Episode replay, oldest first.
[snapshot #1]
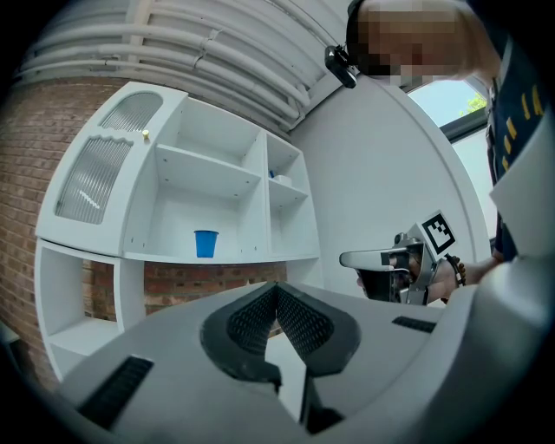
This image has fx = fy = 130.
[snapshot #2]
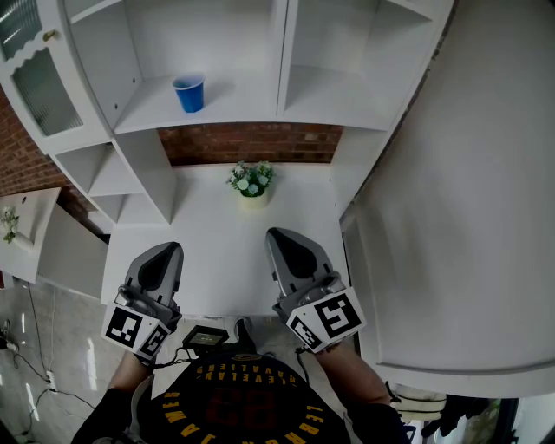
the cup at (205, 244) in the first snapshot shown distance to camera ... 0.341 m
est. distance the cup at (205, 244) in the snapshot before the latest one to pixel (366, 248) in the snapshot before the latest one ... 0.830 m
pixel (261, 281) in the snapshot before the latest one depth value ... 0.725 m
